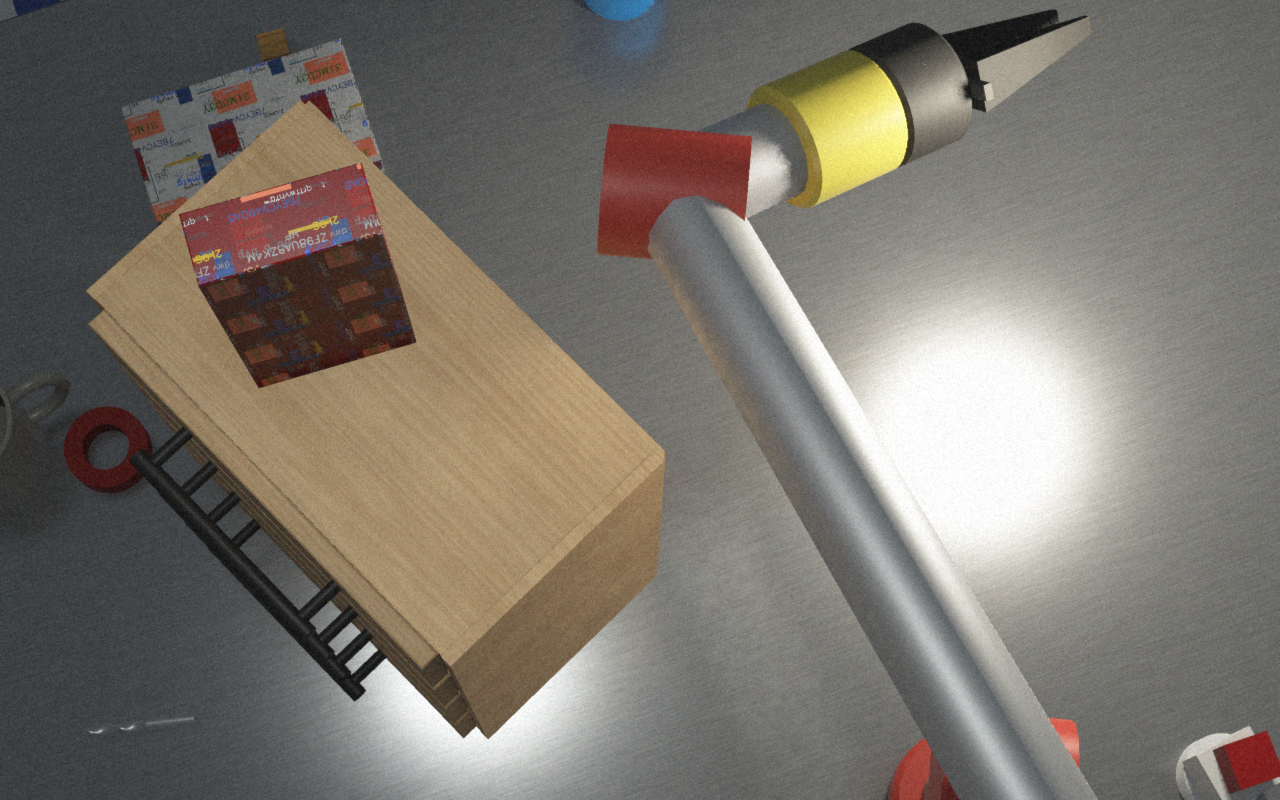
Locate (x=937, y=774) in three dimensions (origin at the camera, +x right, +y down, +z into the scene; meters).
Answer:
(0.175, 0.220, 1.402)

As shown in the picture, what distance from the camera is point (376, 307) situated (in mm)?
1229

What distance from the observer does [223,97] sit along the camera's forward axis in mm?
1678

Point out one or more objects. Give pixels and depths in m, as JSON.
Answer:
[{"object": "cube", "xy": [273, 44], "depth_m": 1.710}]

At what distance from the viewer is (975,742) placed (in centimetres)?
108.7

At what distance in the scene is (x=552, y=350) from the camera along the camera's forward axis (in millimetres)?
1309

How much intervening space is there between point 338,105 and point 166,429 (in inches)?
10.11

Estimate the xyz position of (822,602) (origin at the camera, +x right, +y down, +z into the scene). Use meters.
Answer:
(0.125, 0.139, 1.632)

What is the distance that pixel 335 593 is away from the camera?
1.320m

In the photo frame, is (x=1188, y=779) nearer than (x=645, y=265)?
Yes

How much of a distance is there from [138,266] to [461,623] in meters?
0.270

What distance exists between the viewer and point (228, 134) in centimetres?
167.1

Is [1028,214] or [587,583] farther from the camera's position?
[1028,214]

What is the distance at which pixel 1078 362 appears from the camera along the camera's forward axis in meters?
1.675

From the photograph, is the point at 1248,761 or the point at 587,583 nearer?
the point at 587,583

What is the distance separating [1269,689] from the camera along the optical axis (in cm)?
161.8

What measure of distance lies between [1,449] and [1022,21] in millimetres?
707

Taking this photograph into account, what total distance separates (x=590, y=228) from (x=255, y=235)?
0.593 m
